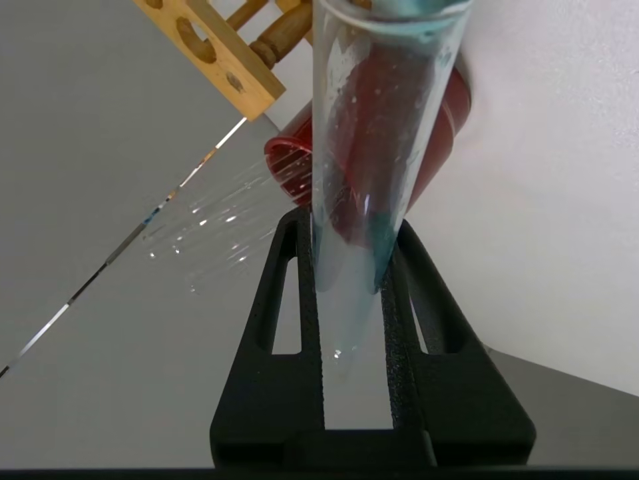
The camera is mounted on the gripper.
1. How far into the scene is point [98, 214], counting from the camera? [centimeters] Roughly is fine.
About 36 centimeters from the camera.
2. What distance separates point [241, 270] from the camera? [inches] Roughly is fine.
Roughly 16 inches from the viewpoint.
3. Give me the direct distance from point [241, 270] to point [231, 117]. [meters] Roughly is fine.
roughly 0.14 meters
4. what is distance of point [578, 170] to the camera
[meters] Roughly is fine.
I'd estimate 0.23 meters.
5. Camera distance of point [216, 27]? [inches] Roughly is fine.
Depth: 7 inches.
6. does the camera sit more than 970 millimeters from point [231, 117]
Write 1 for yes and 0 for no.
0
